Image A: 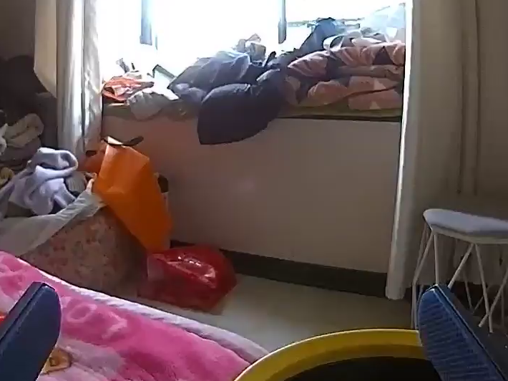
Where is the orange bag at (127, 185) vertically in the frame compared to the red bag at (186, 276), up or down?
Up.
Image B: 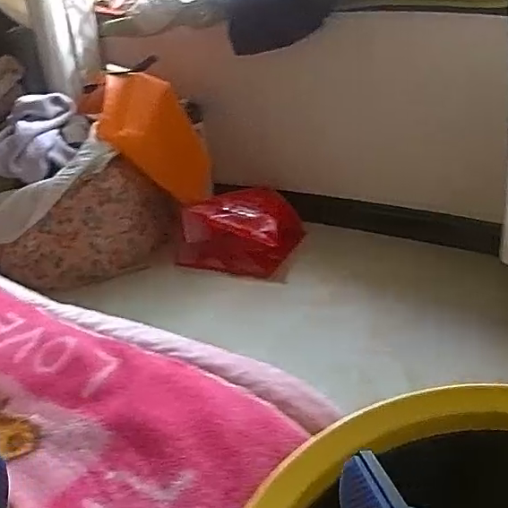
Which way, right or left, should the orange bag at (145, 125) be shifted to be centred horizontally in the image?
Right.
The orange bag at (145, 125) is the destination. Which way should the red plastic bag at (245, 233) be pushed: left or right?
Left.
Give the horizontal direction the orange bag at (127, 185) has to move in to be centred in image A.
Right.
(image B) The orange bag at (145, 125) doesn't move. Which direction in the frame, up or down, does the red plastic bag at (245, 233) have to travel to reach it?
Up.
